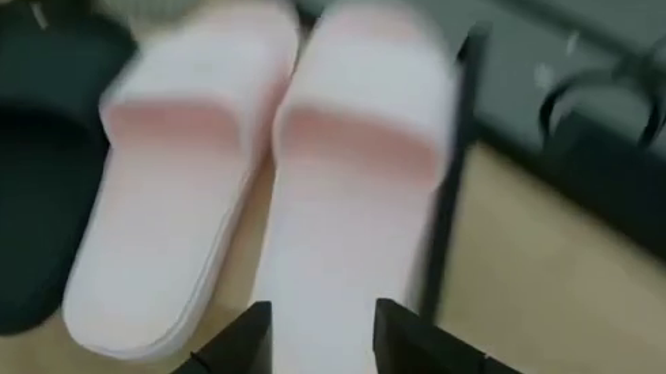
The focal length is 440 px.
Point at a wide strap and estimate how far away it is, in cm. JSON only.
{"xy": [383, 82], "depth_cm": 23.3}
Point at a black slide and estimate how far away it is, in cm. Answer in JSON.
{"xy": [55, 64], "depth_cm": 26.1}
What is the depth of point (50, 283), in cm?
24.9
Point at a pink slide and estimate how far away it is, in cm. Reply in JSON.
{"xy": [190, 99], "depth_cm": 23.4}
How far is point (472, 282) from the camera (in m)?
0.383
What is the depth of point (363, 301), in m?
0.216
